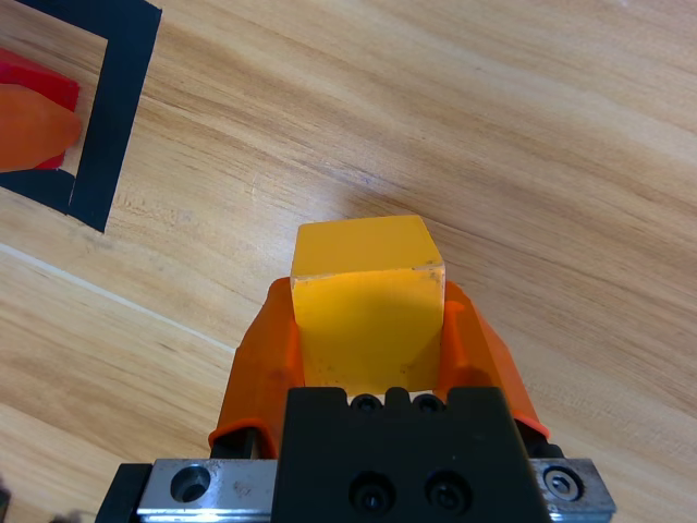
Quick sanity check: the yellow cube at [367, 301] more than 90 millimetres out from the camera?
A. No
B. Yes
B

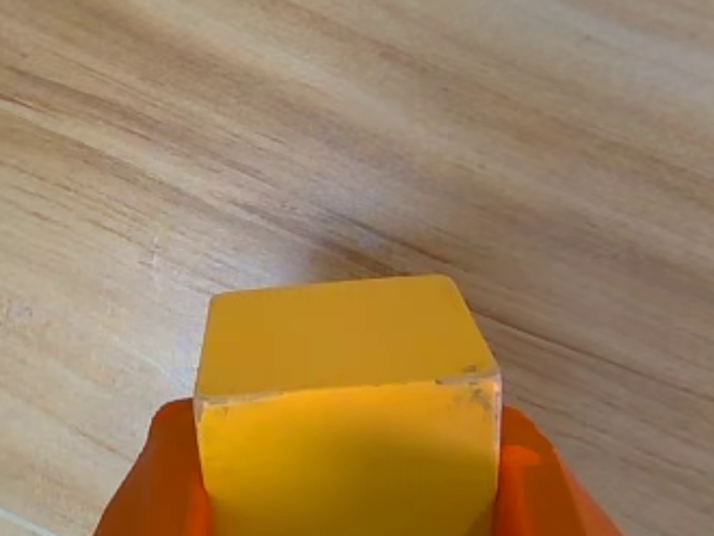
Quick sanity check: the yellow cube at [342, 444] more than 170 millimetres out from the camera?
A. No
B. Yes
A

